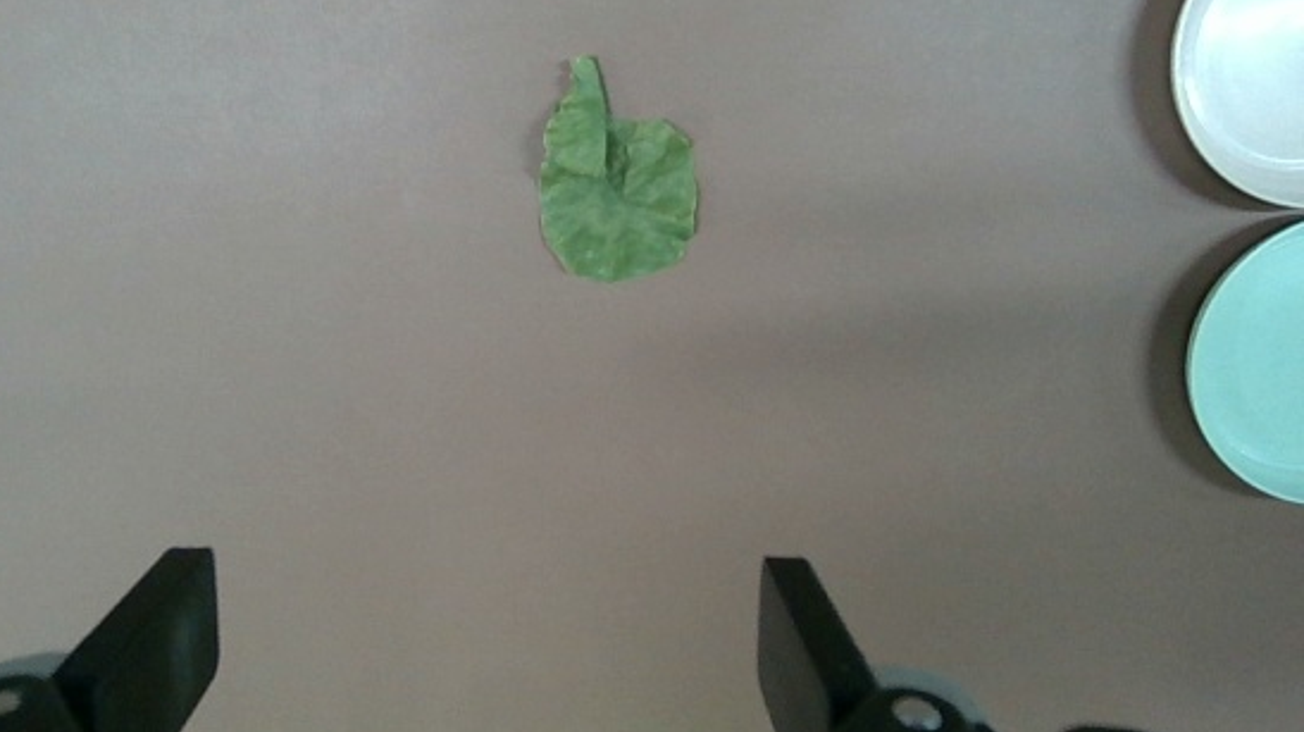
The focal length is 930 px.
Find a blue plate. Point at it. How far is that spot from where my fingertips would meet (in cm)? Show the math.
Where the fingertips would meet: pixel (490, 602), depth ≈ 16.4 cm
Blue plate: pixel (1247, 332), depth ≈ 60.2 cm
Ahead = object depth - fingertip depth = 60.2 - 16.4 = 43.8 cm
Right of the fingertips ≈ 47.0 cm
Down from the fingertips ≈ -1.0 cm
Straight-line distance = √(ahead² + right² + down²) = √(43.8² + 47.0² + (-1.0)²) = 64.3 cm
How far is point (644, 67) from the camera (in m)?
0.60
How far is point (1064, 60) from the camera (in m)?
0.60
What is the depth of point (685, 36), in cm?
59.8
